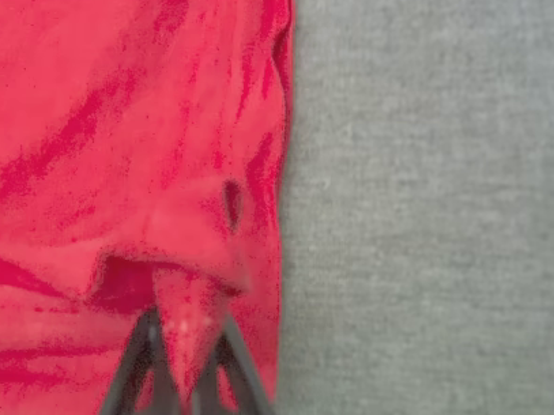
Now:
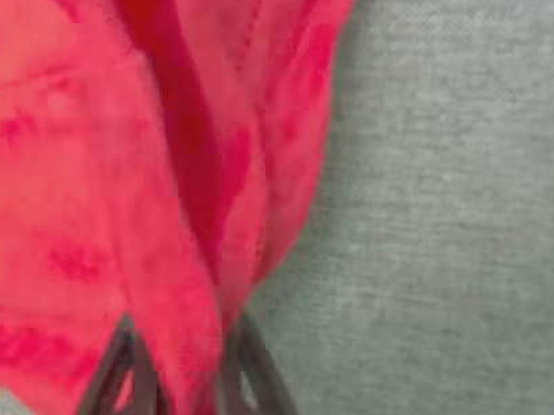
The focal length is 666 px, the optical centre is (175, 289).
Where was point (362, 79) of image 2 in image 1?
[289, 327]
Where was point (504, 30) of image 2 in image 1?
[393, 290]
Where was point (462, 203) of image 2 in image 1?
out of view
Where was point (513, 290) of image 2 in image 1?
out of view
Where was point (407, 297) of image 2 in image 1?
out of view
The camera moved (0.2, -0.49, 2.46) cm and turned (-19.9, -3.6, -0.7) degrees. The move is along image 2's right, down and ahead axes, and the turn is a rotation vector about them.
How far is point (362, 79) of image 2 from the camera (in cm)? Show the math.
In image 1: (289, 327)
Lens distortion: small
Corrected for the turn = (289, 327) rotated by (19.9, 3.6, 0.7) degrees = (340, 91)
Parallax in x = 340 - 362 = -22 px
Pixels from centre = 340 - 175 = 165 px
Depth = (focal length * move right - pixels from centre * move ahead) / parallax = (666 * 0.2 - 165 * 2.46) / (-22) = (133.2 - 405.9) / (-22) = -272.7 / (-22) = 12.4 cm
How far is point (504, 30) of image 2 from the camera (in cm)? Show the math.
In image 1: (393, 290)
Lens distortion: small
Corrected for the turn = (393, 290) rotated by (19.9, 3.6, 0.7) degrees = (458, 49)
Parallax in x = 458 - 504 = -46 px
Pixels from centre = 458 - 175 = 283 px
Depth = (focal length * move right - pixels from centre * move ahead) / parallax = (666 * 0.2 - 283 * 2.46) / (-46) = (133.2 - 696.18) / (-46) = -562.98 / (-46) = 12.2 cm
